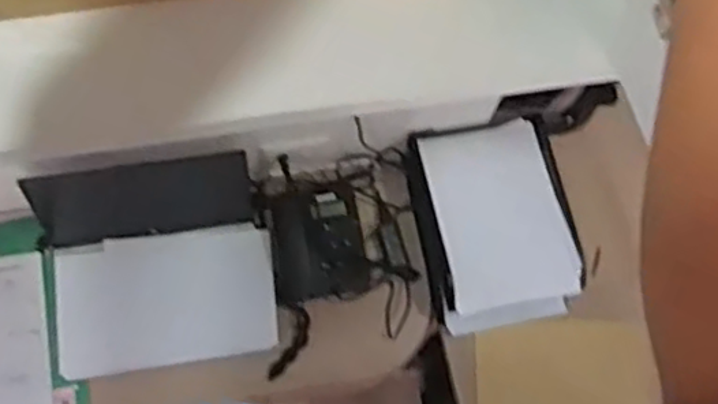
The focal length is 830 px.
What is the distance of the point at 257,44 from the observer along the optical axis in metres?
0.58

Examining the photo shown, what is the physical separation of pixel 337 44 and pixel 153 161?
2.868ft

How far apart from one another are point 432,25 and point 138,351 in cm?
99.6

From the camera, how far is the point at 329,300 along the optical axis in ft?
4.72

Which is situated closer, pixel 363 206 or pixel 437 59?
pixel 437 59

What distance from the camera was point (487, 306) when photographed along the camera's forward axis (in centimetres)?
137.5

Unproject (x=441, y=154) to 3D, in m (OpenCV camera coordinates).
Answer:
(0.141, -0.080, 1.431)

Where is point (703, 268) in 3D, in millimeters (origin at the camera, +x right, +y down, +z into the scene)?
(137, 27, 334)

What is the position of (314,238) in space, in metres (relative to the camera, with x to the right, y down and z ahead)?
(-0.079, 0.064, 1.450)

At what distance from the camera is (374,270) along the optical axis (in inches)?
57.43

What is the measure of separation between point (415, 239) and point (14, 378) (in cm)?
72.9

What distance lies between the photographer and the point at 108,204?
55.98 inches

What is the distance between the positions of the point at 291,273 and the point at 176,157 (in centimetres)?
28.3

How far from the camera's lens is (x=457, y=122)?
144.1 centimetres

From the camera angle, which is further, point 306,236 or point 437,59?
point 306,236

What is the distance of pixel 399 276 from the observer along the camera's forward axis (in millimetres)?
1463

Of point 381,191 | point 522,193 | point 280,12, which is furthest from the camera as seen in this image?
point 381,191

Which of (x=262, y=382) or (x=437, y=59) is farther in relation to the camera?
(x=262, y=382)

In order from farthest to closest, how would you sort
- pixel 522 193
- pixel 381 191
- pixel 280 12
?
pixel 381 191, pixel 522 193, pixel 280 12

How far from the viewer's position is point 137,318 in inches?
56.02

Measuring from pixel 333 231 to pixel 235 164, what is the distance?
208mm

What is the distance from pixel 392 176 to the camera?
1.54 meters

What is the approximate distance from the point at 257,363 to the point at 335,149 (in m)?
0.40
